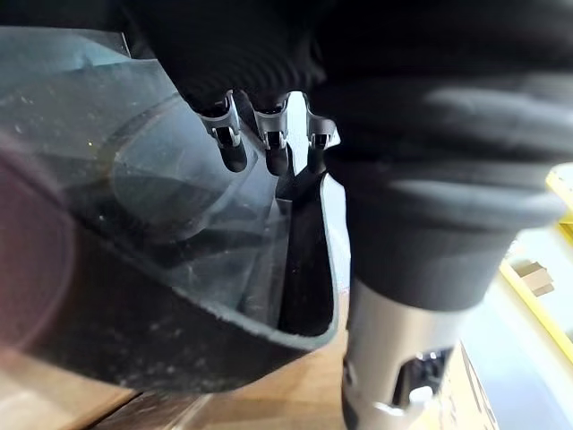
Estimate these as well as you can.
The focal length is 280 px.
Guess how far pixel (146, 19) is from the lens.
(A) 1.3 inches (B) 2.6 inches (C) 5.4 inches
(B) 2.6 inches
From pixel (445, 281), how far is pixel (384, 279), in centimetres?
1.2 centimetres
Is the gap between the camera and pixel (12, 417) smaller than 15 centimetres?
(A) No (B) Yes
(B) Yes
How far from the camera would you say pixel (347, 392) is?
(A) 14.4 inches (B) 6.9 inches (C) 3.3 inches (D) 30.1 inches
(C) 3.3 inches
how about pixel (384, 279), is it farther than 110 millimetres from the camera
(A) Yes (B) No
(B) No
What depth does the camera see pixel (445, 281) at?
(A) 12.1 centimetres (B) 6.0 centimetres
(B) 6.0 centimetres
